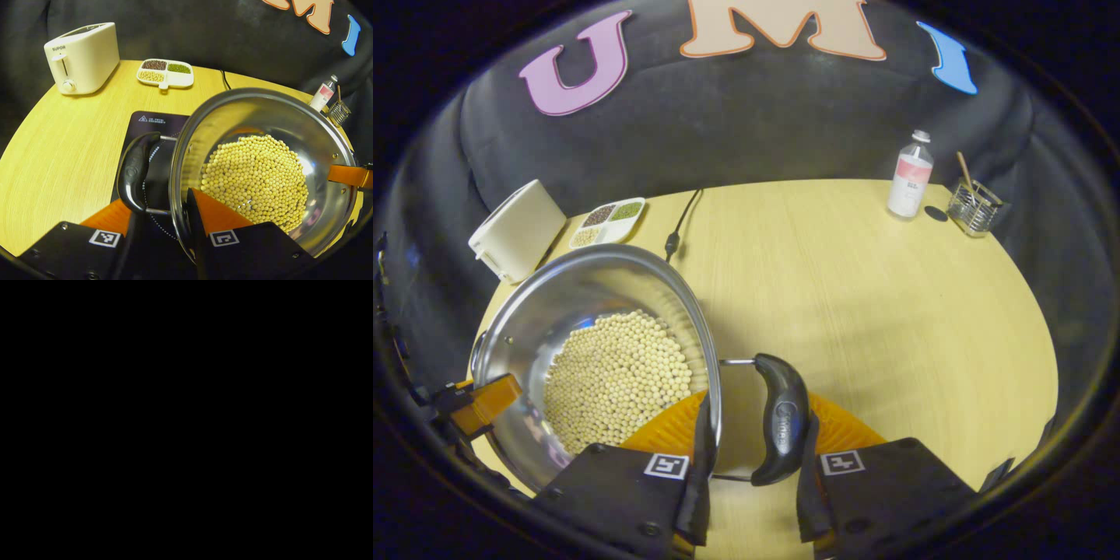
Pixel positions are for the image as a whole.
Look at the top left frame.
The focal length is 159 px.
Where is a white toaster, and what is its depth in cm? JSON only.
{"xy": [84, 59], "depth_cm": 23.9}
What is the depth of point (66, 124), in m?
0.256
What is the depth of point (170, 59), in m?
0.444
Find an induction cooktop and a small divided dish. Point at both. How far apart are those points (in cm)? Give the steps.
Induction cooktop: at (155, 123), depth ≈ 24.0 cm
Small divided dish: at (166, 72), depth ≈ 38.0 cm
Offset in the image plane ≈ 15.0 cm
Depth offset = 38.0 - 24.0 = 14.0 cm
Straight-line distance = sqrt(offset in the image plane^2 + depth offset^2) = sqrt(15.0^2 + 14.0^2) = 20.5 cm
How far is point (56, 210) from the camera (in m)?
0.154
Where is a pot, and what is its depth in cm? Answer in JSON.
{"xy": [261, 167], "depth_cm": 17.7}
